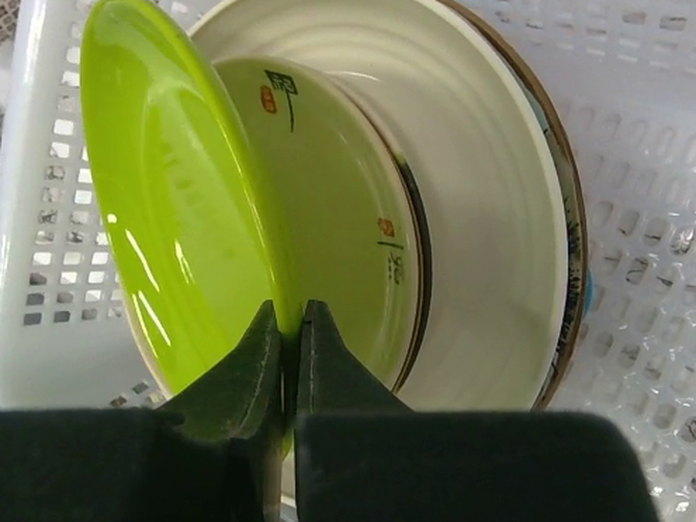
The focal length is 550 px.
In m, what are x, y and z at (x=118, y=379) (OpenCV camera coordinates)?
(-0.119, 0.061, 0.283)

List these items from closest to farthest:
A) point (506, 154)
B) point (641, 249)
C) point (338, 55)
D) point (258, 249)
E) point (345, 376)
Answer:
point (345, 376)
point (258, 249)
point (506, 154)
point (338, 55)
point (641, 249)

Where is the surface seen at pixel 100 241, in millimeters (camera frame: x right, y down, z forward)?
(-122, -10, 265)

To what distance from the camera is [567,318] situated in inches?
6.20

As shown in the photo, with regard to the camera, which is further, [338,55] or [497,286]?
[338,55]

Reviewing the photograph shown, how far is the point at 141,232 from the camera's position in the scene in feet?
0.71

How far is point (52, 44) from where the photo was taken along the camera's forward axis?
8.45 inches

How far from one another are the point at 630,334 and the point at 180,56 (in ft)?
0.62

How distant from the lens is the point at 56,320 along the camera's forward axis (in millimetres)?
264

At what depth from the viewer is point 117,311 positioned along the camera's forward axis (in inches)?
11.32

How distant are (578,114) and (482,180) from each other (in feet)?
0.27

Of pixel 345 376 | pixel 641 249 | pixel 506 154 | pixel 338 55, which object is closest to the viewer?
pixel 345 376

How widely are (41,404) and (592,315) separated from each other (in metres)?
0.25

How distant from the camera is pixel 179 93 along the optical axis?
0.546 feet

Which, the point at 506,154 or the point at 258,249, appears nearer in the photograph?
the point at 258,249

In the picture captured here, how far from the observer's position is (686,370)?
210 mm

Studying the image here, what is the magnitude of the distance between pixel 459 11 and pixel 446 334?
9.8 centimetres

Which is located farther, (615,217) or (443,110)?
(615,217)

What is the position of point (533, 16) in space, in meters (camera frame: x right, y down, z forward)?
(0.063, -0.084, 0.188)

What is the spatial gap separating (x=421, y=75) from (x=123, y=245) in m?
0.14

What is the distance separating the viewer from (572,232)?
0.16 m

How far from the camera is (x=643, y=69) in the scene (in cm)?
19.3

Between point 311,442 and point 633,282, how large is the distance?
0.690 feet
